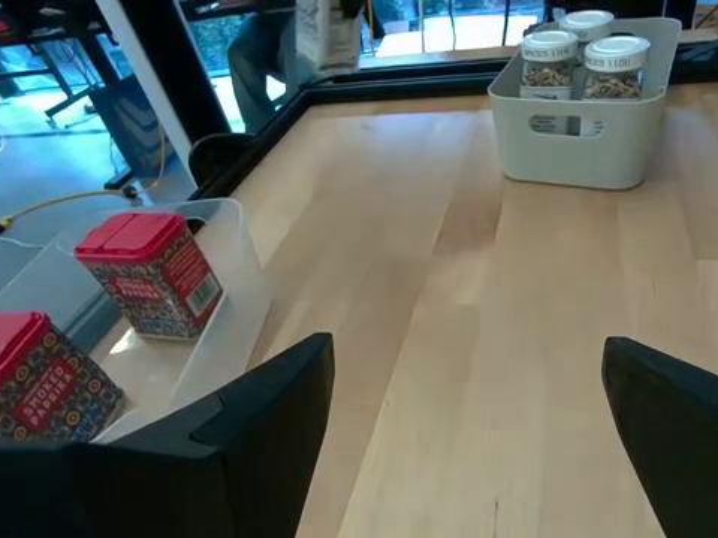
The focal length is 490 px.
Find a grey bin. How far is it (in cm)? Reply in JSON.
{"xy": [599, 162], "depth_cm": 39.1}
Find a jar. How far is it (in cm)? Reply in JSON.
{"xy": [549, 47], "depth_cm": 37.9}
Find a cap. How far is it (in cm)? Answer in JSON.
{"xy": [615, 54], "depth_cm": 34.0}
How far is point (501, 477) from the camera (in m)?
0.243
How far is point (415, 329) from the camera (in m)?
0.327
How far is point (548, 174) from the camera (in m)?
0.419
